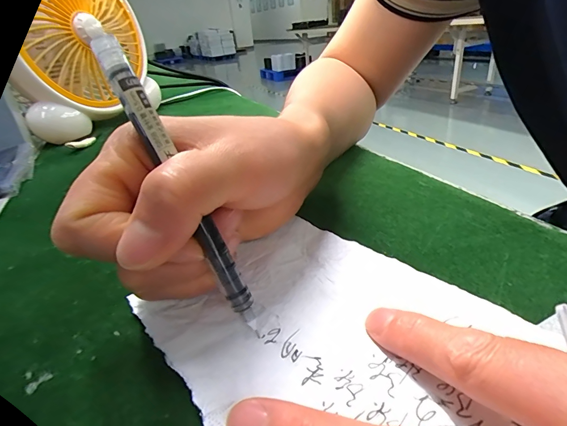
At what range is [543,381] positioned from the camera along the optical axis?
78mm

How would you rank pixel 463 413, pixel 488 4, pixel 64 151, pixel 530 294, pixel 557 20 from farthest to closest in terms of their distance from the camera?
pixel 64 151
pixel 488 4
pixel 557 20
pixel 530 294
pixel 463 413

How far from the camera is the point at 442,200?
217 millimetres

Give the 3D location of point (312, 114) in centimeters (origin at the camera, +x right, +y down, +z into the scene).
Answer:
(1.6, -5.5, 19.6)

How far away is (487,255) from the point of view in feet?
0.55

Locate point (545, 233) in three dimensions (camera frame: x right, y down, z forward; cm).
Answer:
(13.2, 1.0, 17.6)

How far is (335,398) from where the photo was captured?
113mm

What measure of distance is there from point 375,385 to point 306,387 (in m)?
0.02

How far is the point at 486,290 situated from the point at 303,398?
9.0 cm

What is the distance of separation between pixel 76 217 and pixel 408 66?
310mm

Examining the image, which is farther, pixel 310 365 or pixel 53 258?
pixel 53 258

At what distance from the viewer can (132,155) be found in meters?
0.13

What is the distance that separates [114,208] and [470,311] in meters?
0.14

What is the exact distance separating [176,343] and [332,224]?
11.1 centimetres

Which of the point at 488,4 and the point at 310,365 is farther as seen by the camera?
the point at 488,4

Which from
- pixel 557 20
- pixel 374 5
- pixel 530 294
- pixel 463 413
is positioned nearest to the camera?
pixel 463 413

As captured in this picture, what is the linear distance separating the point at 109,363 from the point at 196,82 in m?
0.62

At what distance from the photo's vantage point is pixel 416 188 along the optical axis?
235 millimetres

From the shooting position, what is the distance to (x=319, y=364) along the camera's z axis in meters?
0.12

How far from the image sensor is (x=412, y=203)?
0.22m

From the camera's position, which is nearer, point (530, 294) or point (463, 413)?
point (463, 413)

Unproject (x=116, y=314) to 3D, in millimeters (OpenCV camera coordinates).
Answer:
(-76, 46, 159)

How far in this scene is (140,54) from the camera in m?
0.54
